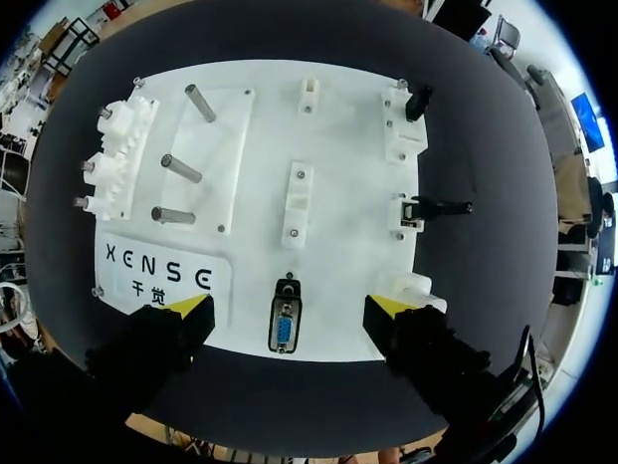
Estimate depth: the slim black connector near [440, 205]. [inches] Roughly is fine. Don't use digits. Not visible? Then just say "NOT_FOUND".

four inches

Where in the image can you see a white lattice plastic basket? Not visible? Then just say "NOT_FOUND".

NOT_FOUND

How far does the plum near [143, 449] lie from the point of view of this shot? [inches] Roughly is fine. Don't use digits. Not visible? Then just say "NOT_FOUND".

NOT_FOUND

